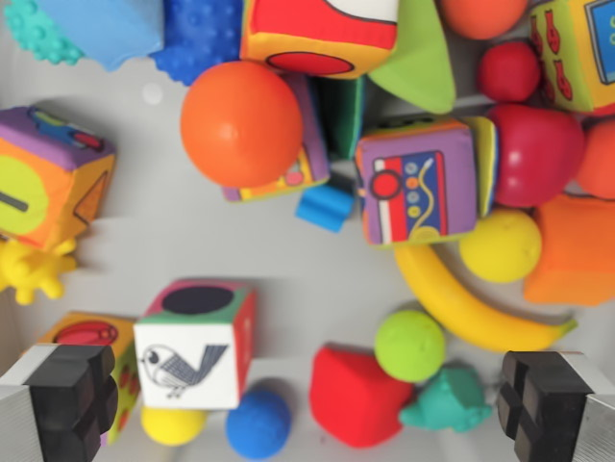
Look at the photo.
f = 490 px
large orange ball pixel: [243, 123]
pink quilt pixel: No pink quilt visible
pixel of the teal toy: [447, 400]
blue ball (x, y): [258, 422]
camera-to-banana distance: 0.42 m
